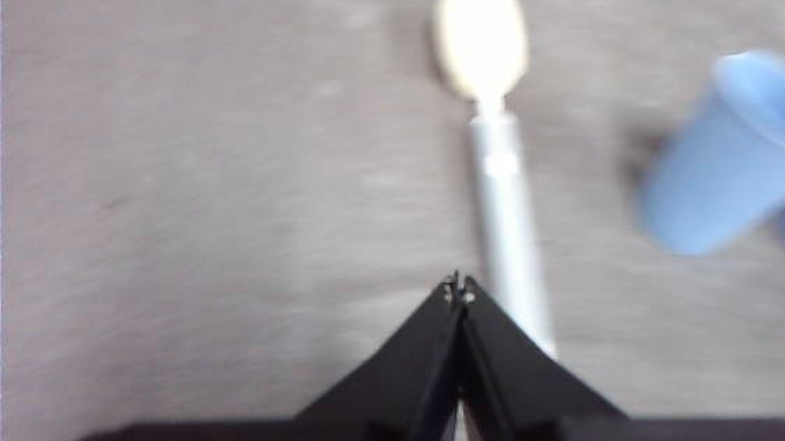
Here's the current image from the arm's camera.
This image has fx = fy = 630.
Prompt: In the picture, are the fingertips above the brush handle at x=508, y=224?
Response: No.

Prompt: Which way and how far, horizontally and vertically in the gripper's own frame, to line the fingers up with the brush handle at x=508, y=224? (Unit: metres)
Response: Right: 0.026 metres, down: 0.071 metres.

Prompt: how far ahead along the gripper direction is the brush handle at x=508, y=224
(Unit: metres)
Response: 0.186 metres.

